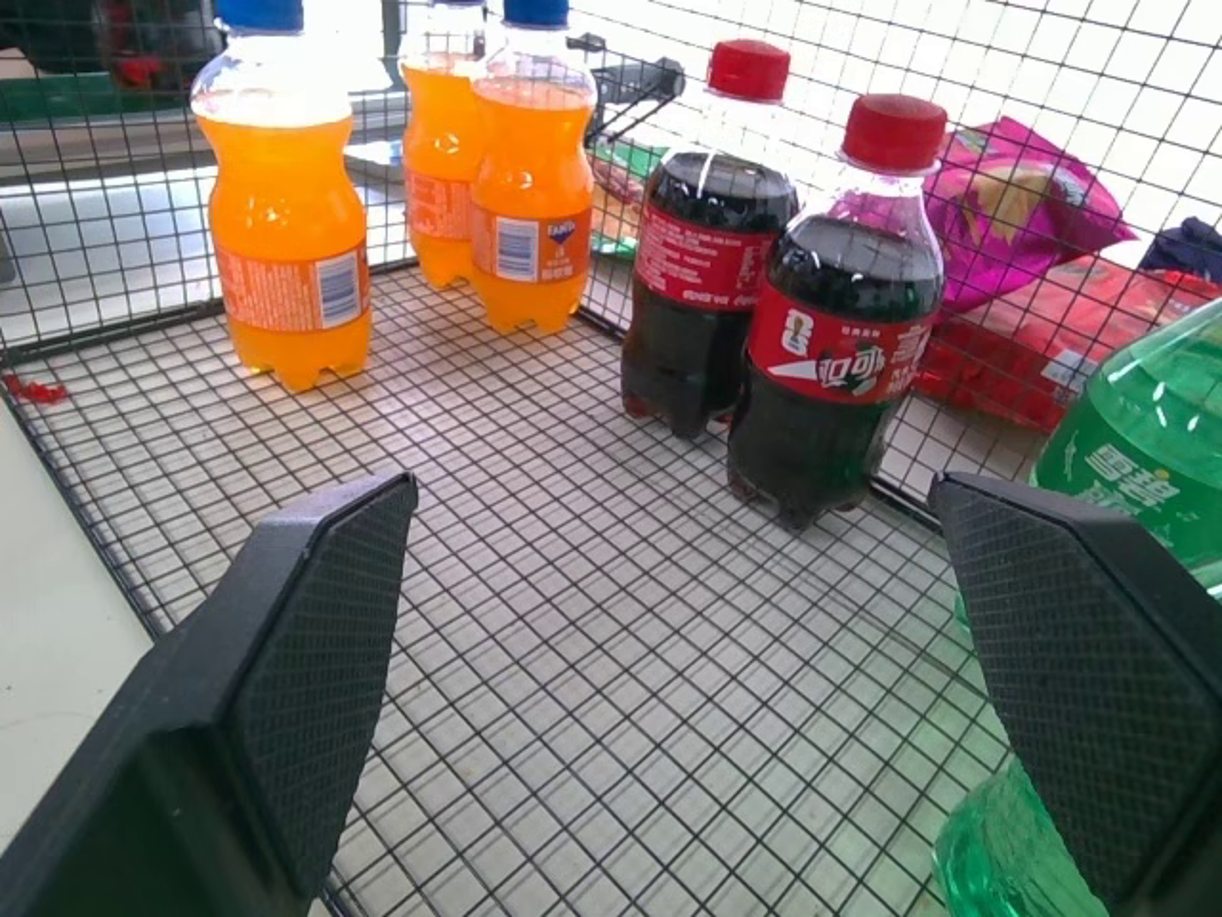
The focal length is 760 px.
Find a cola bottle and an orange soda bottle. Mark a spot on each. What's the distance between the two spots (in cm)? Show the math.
Cola bottle: pixel (850, 291), depth: about 24.9 cm
Orange soda bottle: pixel (531, 195), depth: about 36.4 cm
Difference in the image plane: about 13.6 cm
Depth difference = 36.4 - 24.9 = 11.5 cm
Total distance = sqrt(difference in the image plane^2 + depth difference^2) = sqrt(13.6^2 + 11.5^2) = 17.8 cm
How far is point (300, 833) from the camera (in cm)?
6.6
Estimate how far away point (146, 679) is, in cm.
6.1
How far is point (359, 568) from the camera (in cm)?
8.3
